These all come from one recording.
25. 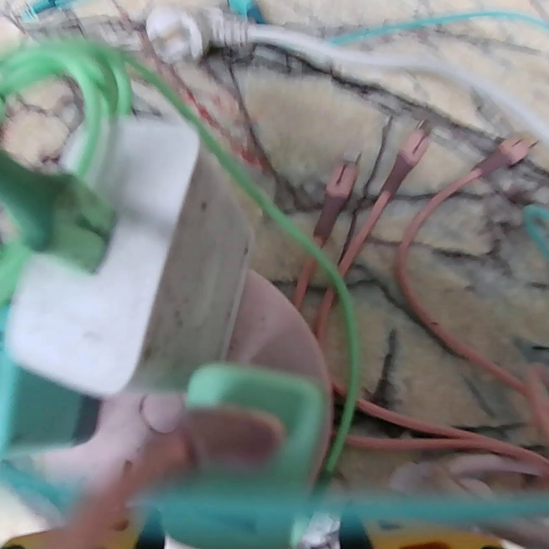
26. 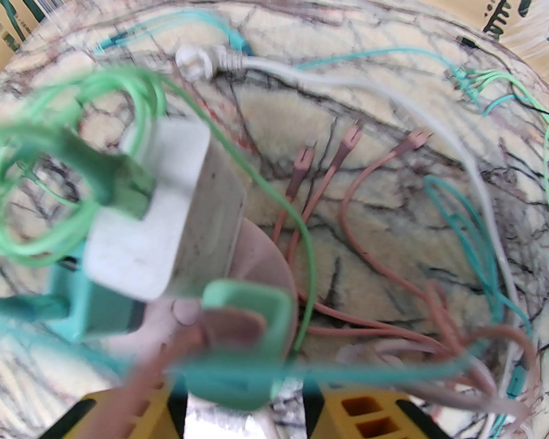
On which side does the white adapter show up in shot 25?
left
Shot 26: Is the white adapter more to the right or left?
left
